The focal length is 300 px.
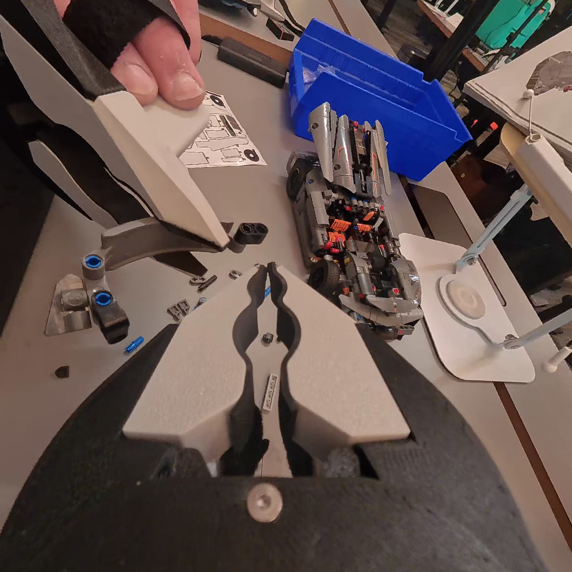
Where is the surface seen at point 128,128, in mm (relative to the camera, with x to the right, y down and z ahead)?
(-56, -55, 104)

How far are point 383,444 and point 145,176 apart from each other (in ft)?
0.373

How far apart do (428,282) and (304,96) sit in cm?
32.7

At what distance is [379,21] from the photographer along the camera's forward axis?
342.3 cm

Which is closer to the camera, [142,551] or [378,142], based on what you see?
[142,551]

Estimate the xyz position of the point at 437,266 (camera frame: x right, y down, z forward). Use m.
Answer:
(0.223, -0.027, 0.461)

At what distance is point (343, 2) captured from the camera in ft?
3.392

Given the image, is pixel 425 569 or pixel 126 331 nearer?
pixel 425 569

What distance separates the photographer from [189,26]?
0.159 metres

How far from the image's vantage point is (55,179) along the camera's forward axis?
144 millimetres

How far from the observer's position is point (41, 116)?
136 millimetres

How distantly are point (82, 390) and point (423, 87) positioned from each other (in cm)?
77.8

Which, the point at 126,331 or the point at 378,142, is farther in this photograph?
the point at 378,142

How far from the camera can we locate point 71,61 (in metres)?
0.095

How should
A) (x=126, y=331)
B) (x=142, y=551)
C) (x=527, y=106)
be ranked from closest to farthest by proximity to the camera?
(x=142, y=551), (x=126, y=331), (x=527, y=106)

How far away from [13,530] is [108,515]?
0.055 feet

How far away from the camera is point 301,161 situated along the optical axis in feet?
1.318

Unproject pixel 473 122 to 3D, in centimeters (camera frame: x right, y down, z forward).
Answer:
(143.0, -124.7, 243.5)

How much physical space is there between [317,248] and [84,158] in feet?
0.791

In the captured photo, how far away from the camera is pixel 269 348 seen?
284 millimetres

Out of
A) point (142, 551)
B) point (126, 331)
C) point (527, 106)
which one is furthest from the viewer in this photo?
point (527, 106)

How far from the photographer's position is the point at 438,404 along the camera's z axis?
0.236 feet
